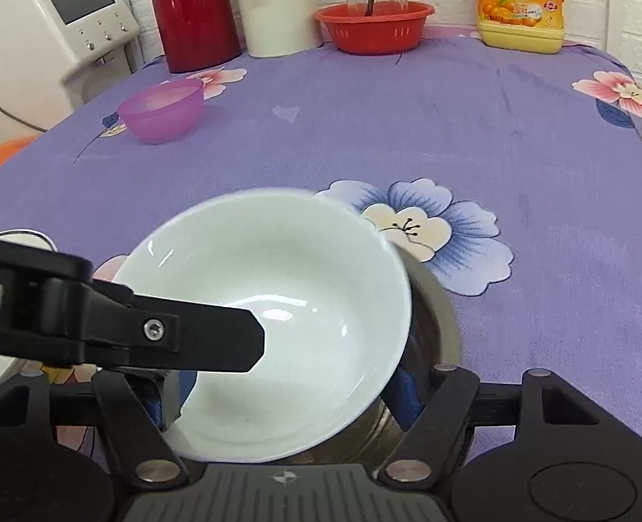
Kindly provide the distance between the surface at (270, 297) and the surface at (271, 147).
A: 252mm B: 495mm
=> A
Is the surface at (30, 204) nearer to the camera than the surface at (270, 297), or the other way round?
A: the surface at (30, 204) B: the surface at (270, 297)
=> B
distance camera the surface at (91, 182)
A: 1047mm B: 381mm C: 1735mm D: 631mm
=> B
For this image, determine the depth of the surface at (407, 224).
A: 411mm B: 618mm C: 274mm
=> C
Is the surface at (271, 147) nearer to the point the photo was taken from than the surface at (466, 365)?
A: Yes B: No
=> B
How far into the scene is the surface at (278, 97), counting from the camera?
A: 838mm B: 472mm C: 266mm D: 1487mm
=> B
